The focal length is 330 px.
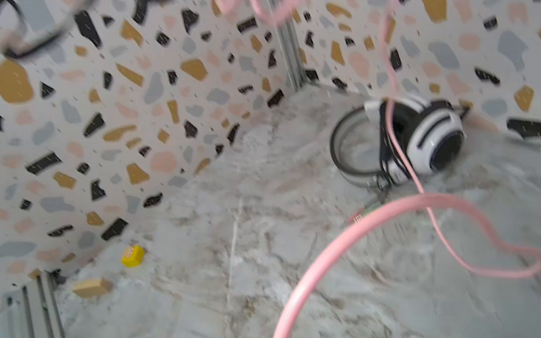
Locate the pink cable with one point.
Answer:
(327, 260)

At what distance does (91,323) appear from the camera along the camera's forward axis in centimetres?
53.5

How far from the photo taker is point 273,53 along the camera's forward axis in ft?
2.76

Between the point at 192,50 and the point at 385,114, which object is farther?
the point at 192,50

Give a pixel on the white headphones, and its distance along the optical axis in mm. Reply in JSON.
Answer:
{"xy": [431, 139], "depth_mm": 466}

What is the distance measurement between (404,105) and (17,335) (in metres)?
0.75

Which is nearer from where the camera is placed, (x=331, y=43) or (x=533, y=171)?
(x=533, y=171)

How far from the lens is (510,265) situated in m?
0.39

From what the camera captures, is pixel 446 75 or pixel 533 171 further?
pixel 446 75

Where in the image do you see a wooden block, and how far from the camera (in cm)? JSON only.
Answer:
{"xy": [91, 288], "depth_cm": 56.3}

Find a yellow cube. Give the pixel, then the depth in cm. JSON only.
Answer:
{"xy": [133, 257], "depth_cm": 59.1}

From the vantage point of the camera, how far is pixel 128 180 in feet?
2.36

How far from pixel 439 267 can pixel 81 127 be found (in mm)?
652

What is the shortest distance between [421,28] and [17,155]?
739 millimetres

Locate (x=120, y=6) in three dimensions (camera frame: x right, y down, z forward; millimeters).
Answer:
(-273, -277, 618)

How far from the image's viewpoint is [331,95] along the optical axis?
0.78 meters

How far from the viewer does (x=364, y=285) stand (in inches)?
16.94

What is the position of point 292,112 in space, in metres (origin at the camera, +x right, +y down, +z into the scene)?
(0.054, -0.124, 0.782)

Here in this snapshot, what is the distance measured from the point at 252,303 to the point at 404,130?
0.34 metres

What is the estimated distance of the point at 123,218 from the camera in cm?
73.8

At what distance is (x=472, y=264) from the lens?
404 mm
